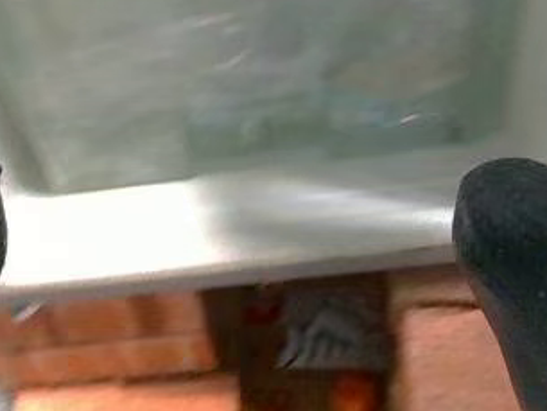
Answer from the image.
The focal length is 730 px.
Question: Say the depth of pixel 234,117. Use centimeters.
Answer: 53.8 cm

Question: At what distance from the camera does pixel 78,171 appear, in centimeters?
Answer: 56.3 cm

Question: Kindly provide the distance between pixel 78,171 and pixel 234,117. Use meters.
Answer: 0.134 m

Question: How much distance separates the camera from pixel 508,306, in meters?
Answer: 0.091 m

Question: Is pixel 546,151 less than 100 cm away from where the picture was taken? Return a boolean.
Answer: true

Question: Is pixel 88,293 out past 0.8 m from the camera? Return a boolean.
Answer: false

